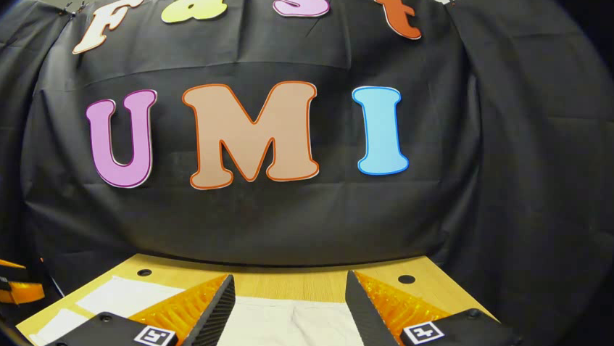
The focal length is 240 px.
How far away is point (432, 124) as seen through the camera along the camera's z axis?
628 millimetres

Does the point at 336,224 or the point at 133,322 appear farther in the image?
the point at 336,224

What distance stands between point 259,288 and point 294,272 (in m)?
0.128

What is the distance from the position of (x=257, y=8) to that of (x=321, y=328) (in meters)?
0.971

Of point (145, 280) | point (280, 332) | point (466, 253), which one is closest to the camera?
point (280, 332)

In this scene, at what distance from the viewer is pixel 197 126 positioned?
51.5 cm

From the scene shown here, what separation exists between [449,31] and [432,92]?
373 millimetres

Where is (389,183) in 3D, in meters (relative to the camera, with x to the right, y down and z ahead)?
(0.229, 0.033, 0.615)

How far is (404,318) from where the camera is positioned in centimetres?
8.5

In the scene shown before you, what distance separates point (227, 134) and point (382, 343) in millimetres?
546

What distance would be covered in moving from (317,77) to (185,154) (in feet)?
1.342

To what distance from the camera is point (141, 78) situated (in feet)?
1.575

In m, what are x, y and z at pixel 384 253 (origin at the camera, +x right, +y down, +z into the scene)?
(0.247, 0.282, 0.661)

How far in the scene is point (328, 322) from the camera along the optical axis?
1.323ft

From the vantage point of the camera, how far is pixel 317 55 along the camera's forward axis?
56.7 centimetres

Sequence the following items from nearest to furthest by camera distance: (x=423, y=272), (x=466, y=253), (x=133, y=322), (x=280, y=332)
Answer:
(x=133, y=322)
(x=280, y=332)
(x=423, y=272)
(x=466, y=253)

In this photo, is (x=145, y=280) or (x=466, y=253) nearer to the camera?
(x=145, y=280)

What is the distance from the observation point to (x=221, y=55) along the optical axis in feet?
1.712

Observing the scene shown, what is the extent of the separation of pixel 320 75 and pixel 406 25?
42.8 centimetres

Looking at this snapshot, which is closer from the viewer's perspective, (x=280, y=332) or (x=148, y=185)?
(x=280, y=332)

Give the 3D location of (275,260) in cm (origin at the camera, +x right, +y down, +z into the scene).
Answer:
(-8.8, 28.5, 62.4)

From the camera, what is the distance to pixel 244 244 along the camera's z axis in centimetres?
59.9

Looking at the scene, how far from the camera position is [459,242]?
27.50 inches
